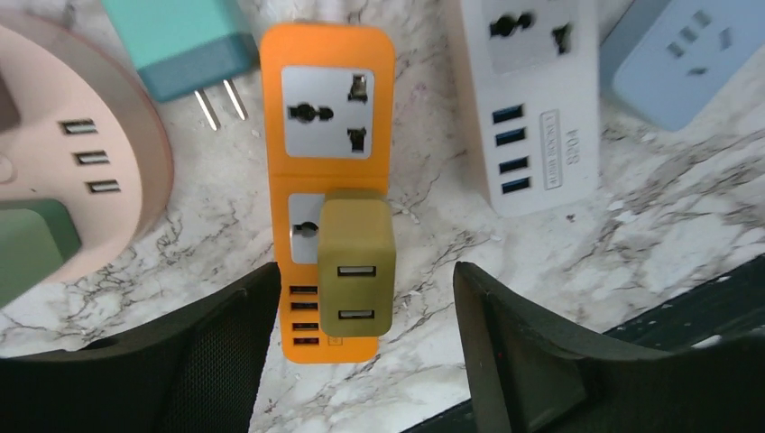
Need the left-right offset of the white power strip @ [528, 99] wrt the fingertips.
Estimate: 63 mm right.
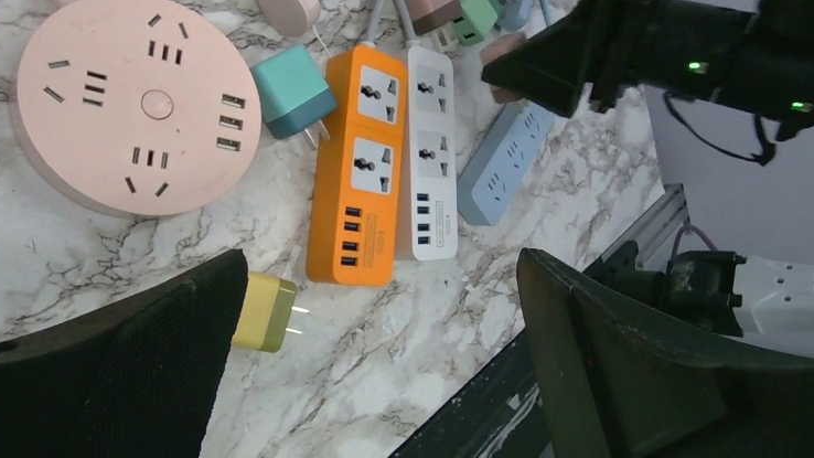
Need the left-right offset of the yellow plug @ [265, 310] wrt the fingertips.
Estimate: 70 mm left.
